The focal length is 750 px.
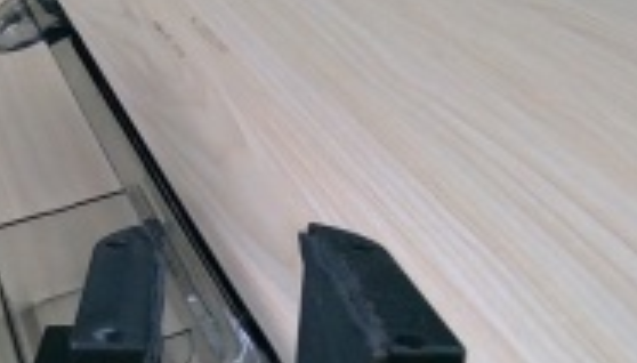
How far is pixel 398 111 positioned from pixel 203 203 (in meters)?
0.127

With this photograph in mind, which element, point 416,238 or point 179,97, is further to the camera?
point 179,97

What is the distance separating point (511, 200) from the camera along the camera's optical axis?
364 millimetres

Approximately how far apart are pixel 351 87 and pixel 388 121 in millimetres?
37

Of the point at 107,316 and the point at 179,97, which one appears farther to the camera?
the point at 179,97

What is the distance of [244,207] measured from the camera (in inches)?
13.66

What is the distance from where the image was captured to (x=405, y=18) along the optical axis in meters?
0.499

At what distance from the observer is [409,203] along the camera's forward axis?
0.356m

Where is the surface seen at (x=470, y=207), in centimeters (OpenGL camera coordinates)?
(6.6, -1.2, -35.8)

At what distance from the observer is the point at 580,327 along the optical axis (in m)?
0.307

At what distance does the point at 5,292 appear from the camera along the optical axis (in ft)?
0.900

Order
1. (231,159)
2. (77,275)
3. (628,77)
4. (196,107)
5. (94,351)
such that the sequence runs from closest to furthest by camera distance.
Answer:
(94,351) → (77,275) → (231,159) → (196,107) → (628,77)

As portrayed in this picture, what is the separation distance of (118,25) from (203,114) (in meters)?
0.125

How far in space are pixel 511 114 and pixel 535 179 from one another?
5.6 centimetres

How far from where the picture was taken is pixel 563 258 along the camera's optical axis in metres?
0.336

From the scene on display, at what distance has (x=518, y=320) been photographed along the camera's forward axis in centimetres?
30.6

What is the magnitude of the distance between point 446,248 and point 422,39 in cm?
18.3

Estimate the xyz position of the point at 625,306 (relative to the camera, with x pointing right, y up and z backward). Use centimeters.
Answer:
(11.6, -4.9, -31.7)

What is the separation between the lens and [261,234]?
1.091 ft

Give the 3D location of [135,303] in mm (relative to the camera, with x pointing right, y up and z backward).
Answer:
(-19, -13, -77)

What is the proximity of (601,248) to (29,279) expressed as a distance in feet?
0.782

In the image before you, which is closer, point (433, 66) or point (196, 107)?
point (196, 107)

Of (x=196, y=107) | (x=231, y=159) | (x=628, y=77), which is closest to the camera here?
(x=231, y=159)
